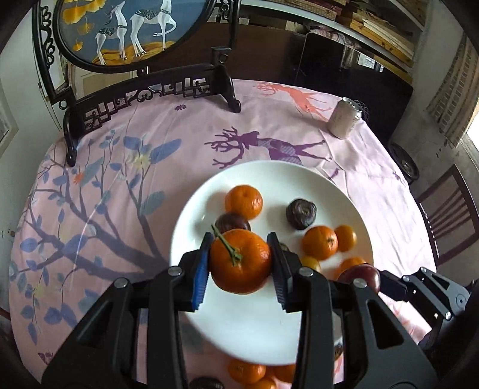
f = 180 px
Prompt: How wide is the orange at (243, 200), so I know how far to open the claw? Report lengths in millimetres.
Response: 43 mm

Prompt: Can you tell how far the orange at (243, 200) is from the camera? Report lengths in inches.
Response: 8.0 in

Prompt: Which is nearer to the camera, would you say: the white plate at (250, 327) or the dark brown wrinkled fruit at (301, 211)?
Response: the white plate

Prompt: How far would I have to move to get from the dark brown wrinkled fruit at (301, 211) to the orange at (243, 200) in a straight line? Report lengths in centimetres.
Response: 7.7 cm

